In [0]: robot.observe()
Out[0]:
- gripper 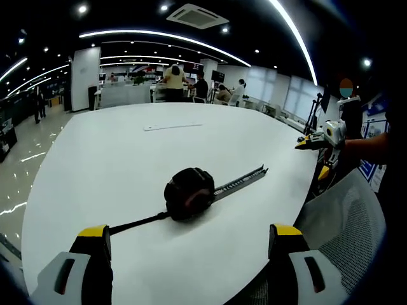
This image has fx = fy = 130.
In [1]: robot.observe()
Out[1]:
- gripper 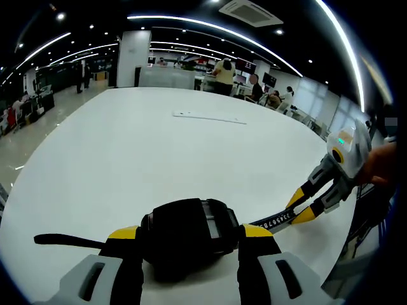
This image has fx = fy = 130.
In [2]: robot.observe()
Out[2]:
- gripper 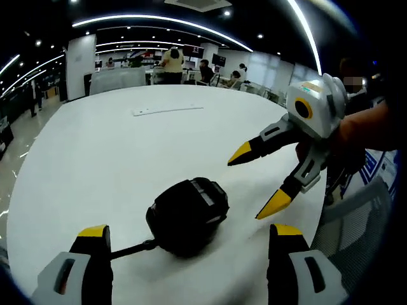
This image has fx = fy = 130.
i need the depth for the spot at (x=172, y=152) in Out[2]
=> 28.5 centimeters.
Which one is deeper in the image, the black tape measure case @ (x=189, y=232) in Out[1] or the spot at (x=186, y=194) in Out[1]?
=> My answer is the spot at (x=186, y=194) in Out[1].
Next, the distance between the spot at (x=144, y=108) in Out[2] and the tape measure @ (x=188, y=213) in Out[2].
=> Close to 48.0 centimeters.
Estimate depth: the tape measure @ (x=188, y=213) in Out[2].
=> Estimated at 10.8 centimeters.
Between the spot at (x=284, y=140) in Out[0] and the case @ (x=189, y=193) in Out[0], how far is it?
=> Best guess: 86.7 centimeters.
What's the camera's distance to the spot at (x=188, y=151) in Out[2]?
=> About 29.7 centimeters.
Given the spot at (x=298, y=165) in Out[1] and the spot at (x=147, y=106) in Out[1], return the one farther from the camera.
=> The spot at (x=147, y=106) in Out[1].
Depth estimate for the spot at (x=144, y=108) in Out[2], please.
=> Maybe 46.8 centimeters.
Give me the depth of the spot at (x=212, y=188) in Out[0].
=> Maybe 22.6 centimeters.
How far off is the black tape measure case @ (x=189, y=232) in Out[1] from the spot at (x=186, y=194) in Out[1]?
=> Just about 12.6 centimeters.
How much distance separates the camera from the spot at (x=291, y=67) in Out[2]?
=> The depth is 351.1 centimeters.
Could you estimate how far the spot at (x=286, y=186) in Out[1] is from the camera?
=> The depth is 25.7 centimeters.
